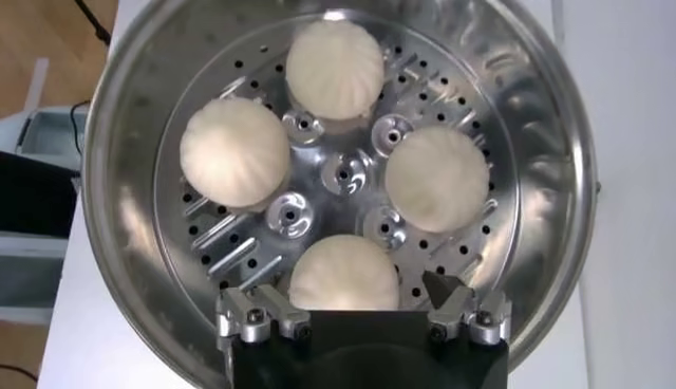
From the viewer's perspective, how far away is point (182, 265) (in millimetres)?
245

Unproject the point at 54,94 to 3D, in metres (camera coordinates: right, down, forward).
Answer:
(-0.988, -0.348, 1.178)

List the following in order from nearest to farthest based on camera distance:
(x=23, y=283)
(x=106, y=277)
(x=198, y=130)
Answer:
(x=106, y=277), (x=198, y=130), (x=23, y=283)

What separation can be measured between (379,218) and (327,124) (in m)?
0.09

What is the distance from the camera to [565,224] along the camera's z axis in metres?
0.20

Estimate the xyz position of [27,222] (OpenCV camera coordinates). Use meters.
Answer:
(-0.695, 0.059, 0.759)

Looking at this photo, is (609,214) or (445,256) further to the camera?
(609,214)

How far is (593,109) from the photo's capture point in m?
0.45

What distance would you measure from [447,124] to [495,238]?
0.10m

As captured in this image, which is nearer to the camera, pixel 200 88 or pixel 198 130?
pixel 198 130

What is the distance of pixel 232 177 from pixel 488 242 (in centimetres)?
19.6

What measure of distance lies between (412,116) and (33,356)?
1342 mm

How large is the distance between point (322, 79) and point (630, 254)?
43.3 centimetres

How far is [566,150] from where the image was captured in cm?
20.7

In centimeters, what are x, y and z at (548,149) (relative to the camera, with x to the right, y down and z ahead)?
(13.6, -3.0, 22.6)

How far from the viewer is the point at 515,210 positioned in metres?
0.27

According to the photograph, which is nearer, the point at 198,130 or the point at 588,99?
the point at 198,130

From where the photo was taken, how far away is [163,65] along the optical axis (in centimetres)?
23.4

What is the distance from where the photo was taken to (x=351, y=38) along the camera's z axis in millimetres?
256

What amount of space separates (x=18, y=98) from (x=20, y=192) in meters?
0.69

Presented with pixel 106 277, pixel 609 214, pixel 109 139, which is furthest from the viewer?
pixel 609 214

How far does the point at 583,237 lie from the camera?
196 mm

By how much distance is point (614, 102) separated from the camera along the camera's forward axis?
1.503ft
